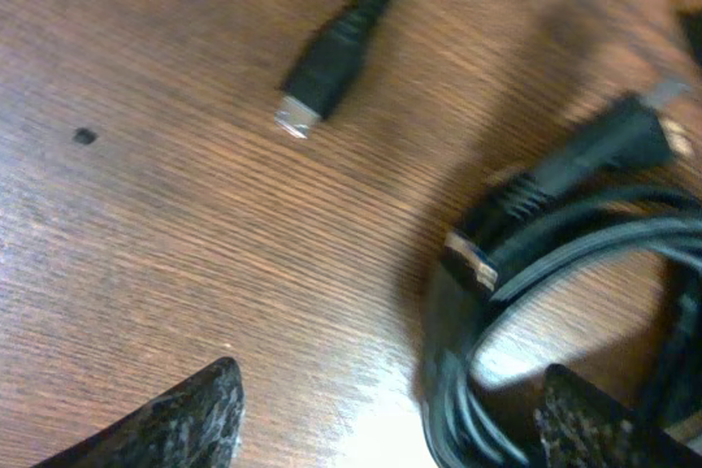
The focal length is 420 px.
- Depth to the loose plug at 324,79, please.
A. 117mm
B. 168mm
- A.
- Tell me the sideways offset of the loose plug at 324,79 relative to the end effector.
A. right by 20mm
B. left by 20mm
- B.
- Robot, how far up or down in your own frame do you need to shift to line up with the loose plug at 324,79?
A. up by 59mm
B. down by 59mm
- A.
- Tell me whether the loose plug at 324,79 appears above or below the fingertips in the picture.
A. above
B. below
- A.
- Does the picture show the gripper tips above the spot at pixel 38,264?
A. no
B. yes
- A.
